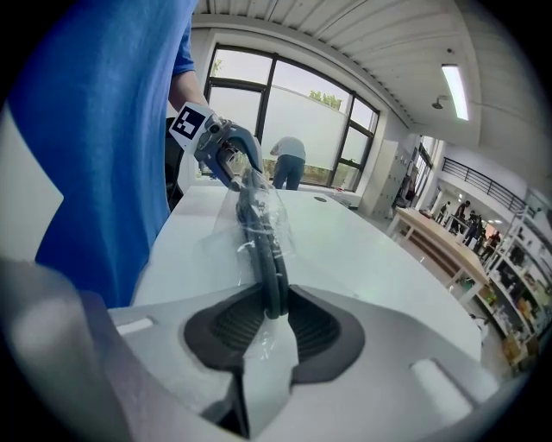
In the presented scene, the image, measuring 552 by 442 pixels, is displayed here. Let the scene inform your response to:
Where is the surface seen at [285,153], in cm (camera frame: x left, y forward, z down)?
(-10.9, 161.5, -90.7)

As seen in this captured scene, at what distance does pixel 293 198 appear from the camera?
0.471 meters

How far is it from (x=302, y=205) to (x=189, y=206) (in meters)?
0.337

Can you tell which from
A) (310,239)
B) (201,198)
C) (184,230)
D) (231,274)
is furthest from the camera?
(201,198)

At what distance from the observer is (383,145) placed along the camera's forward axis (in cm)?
216.6

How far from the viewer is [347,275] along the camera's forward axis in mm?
197

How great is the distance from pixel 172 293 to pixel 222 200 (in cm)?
27.4

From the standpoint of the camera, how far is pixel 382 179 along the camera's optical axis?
2.323 meters

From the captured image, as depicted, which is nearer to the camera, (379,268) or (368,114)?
(379,268)

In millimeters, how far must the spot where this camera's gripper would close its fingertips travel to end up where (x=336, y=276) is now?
140

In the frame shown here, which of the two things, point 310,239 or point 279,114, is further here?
point 279,114

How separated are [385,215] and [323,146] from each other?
2.468 m

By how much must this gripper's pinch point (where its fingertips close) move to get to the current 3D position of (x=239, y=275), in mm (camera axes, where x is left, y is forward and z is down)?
(43, 56, 20)

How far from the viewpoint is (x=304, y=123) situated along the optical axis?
6.530ft

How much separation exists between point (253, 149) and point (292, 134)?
2.328 meters

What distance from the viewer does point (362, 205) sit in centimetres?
285.8

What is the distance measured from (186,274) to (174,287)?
0.025 meters

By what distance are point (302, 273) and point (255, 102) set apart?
2.456 m

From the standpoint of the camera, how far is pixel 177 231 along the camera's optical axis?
0.208 m

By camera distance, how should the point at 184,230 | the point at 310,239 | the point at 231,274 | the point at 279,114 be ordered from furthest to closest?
the point at 279,114, the point at 310,239, the point at 184,230, the point at 231,274

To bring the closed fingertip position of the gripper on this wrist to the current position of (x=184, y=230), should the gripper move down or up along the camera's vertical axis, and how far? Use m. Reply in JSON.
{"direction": "up", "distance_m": 0.035}

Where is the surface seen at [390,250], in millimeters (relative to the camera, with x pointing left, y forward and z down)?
(-309, 283, 81)

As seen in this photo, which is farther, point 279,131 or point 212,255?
point 279,131

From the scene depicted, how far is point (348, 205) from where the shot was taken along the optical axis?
2.476 meters

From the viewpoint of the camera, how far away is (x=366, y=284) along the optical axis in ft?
0.601

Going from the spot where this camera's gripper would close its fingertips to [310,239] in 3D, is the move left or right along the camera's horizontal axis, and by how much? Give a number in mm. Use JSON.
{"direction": "right", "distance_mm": 77}

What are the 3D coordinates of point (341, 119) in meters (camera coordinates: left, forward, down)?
(-1.291, 2.059, -2.043)
